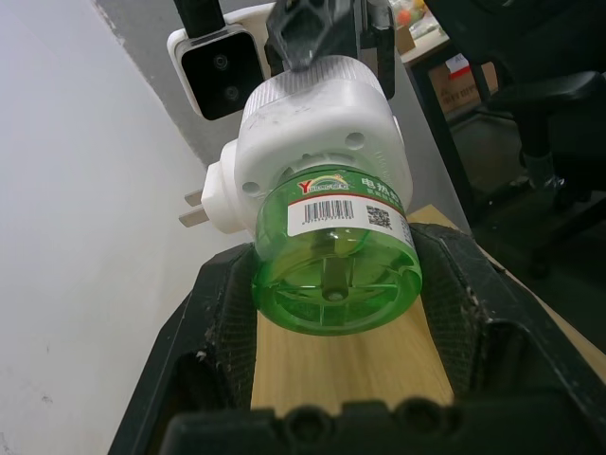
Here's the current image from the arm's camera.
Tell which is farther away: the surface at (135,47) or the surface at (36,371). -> the surface at (135,47)
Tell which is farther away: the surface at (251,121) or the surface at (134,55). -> the surface at (134,55)
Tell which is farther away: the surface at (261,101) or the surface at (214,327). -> the surface at (261,101)
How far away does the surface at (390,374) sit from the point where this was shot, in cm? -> about 33.0 centimeters
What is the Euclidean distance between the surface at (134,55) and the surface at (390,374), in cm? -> about 63.3 centimeters
